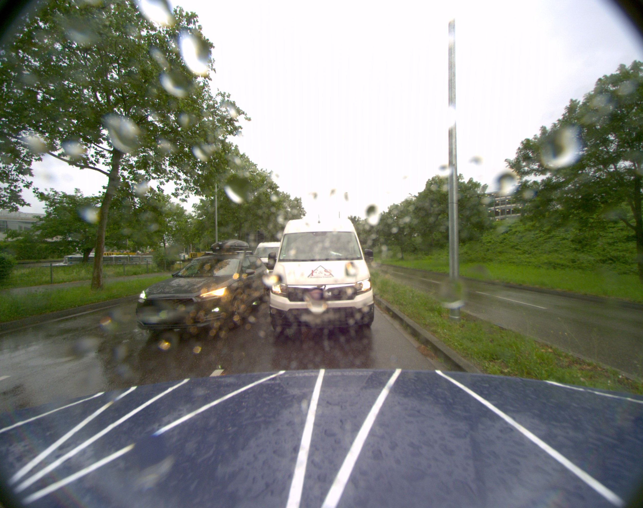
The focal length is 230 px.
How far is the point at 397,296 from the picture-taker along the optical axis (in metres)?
6.25

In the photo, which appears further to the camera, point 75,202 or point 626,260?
point 75,202

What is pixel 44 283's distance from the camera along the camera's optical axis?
13982 mm

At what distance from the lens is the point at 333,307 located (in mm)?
3805

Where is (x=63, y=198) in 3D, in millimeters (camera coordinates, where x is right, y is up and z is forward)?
(-26442, 5921, 23042)

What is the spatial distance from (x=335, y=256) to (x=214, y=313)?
9.93 feet

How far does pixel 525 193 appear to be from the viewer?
11937 millimetres

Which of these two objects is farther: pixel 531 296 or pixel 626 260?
pixel 626 260

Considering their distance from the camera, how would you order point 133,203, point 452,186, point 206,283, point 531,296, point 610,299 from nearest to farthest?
point 452,186 → point 206,283 → point 610,299 → point 531,296 → point 133,203

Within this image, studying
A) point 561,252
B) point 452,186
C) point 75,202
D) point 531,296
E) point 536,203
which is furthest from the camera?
point 75,202

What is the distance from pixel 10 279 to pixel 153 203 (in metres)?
9.56

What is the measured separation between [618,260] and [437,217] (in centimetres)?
1196

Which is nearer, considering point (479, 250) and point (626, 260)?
point (626, 260)

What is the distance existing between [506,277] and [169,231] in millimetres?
21508

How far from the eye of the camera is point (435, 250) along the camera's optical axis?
1546 inches

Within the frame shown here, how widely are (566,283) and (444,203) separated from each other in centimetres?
1632

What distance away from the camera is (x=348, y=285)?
12.9 feet

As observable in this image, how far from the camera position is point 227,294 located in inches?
183

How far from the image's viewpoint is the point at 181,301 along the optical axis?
4082mm

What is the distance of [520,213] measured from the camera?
12200mm

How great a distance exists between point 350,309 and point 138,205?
14811 mm

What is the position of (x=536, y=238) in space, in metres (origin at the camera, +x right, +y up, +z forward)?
(21.16, 1.80, 22.34)

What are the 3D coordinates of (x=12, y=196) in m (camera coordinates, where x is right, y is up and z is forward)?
(-11.86, 2.28, 8.64)
